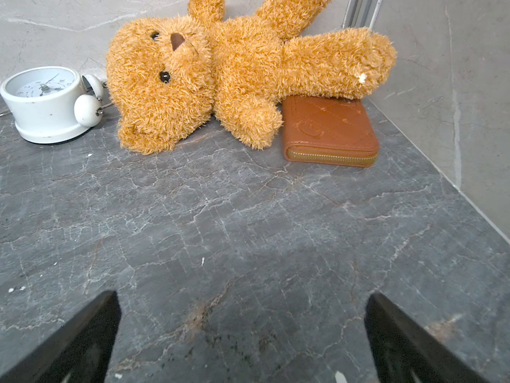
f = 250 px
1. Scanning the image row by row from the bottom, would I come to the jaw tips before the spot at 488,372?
No.
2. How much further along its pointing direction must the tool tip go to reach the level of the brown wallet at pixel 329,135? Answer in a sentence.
Only counting the approach direction, the brown wallet at pixel 329,135 is forward of the fingertip plane by 19.6 centimeters.
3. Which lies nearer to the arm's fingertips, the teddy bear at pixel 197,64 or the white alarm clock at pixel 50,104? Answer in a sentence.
Between the teddy bear at pixel 197,64 and the white alarm clock at pixel 50,104, the closer to the fingers is the teddy bear.
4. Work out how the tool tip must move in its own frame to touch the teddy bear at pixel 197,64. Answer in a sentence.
It's 5.0 centimeters to the left, 5.5 centimeters up and 20.0 centimeters forward in the gripper's frame.
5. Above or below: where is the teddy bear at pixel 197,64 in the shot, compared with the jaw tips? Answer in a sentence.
In the shot, the teddy bear at pixel 197,64 is above the jaw tips.
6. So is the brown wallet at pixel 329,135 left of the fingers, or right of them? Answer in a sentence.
Measured against the claw, the brown wallet at pixel 329,135 lies right.
